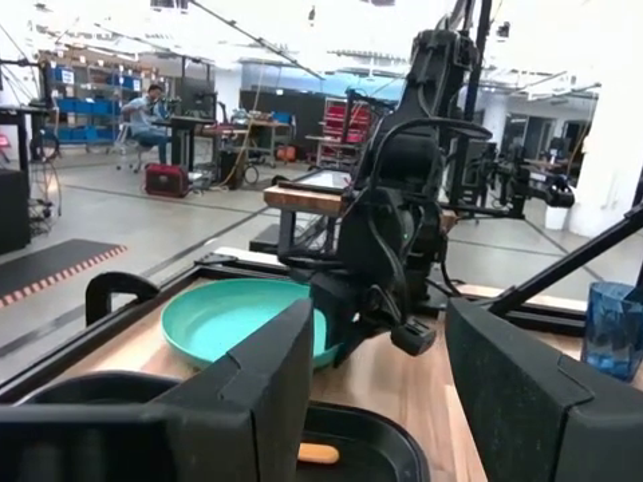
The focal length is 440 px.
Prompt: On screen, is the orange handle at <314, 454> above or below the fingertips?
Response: below

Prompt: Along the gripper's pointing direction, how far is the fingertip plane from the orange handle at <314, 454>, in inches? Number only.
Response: 7.6

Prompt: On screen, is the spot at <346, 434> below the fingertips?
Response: yes

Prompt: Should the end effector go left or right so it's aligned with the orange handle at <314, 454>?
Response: left

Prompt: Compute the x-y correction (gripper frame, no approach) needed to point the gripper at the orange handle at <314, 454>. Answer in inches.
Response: 1.5 to the left and 9.5 down

